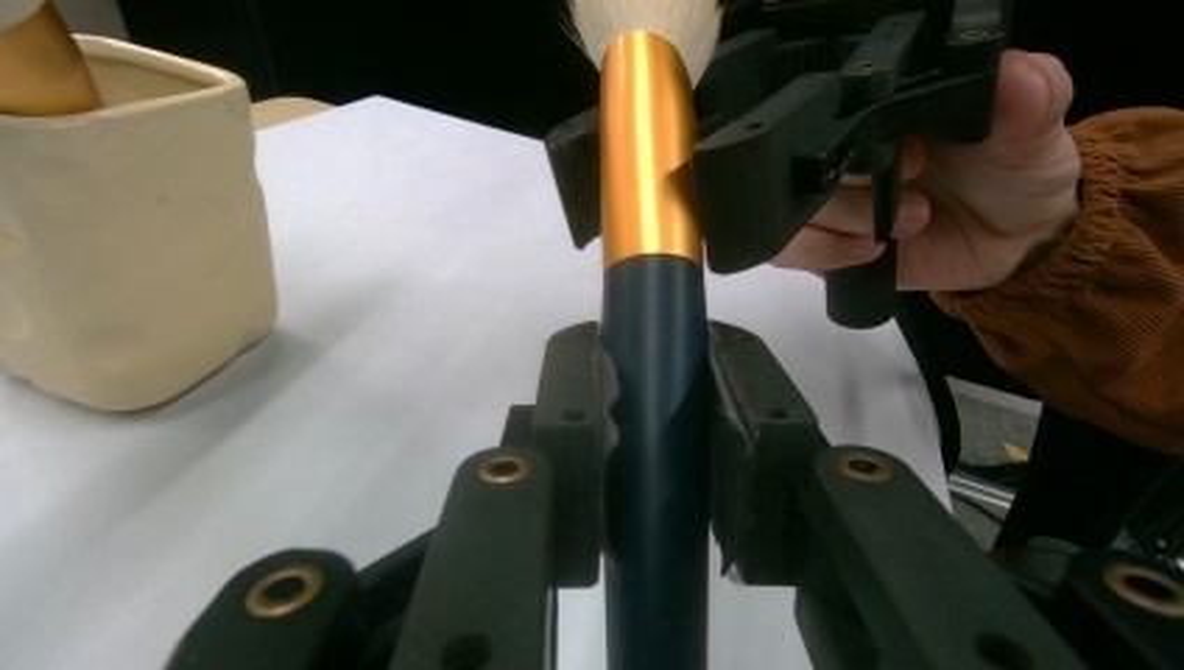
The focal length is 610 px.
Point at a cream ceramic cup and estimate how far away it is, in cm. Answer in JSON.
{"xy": [138, 274], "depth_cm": 19.2}
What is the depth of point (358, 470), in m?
0.217
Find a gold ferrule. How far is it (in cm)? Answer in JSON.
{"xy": [646, 104], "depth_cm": 10.1}
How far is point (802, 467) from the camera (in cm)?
6.8
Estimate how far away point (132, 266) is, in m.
0.189
